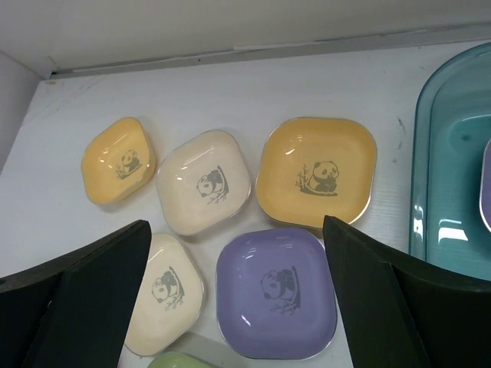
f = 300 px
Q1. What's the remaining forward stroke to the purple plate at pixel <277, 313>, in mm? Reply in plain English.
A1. In the pointing direction, the distance still to close between the jaws and the purple plate at pixel <277, 313> is 37 mm.

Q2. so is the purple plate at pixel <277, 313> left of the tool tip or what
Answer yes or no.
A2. No.

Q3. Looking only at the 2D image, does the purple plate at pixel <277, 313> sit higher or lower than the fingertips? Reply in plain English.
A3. In the 2D image, the purple plate at pixel <277, 313> appears lower than the fingertips.

